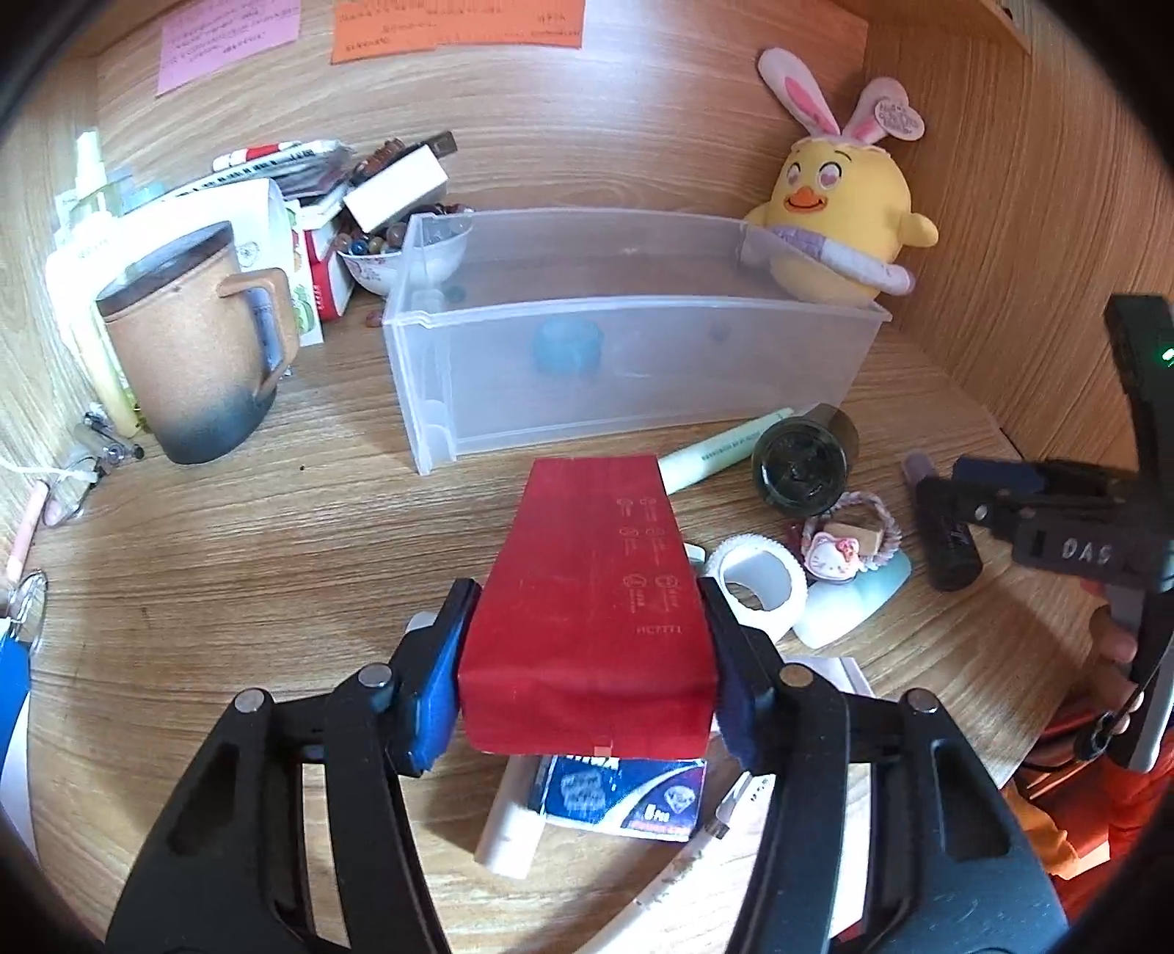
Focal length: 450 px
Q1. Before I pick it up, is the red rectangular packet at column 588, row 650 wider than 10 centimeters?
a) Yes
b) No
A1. b) No

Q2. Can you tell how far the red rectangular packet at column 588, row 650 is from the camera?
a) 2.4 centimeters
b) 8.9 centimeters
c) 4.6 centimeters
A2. b) 8.9 centimeters

